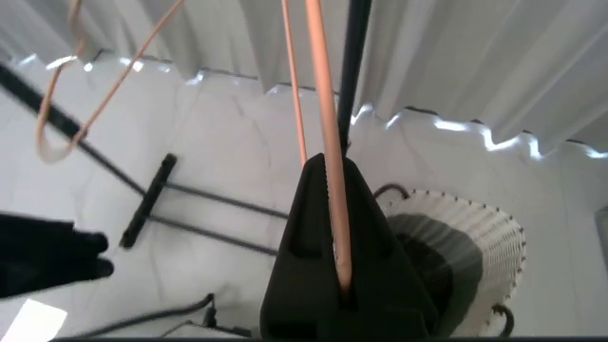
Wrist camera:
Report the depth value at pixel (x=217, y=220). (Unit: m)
Approx. 1.18 m.
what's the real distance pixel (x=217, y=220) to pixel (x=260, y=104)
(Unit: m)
Approx. 0.57 m.
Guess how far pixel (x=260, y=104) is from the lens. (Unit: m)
Approx. 1.42 m.
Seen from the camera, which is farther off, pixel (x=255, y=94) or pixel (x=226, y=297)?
Pixel (x=255, y=94).
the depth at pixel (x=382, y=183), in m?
Approx. 1.24 m.
